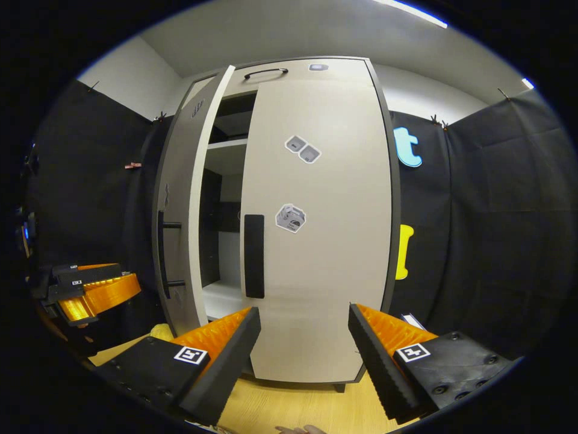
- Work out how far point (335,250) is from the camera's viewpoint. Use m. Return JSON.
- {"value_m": 0.281}
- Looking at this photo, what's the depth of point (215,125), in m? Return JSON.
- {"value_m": 0.559}
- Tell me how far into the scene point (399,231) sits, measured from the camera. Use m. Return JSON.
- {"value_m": 0.279}
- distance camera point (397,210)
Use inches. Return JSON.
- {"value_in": 11.0}
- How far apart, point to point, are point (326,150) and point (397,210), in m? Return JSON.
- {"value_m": 0.160}
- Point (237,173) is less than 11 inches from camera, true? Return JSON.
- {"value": false}
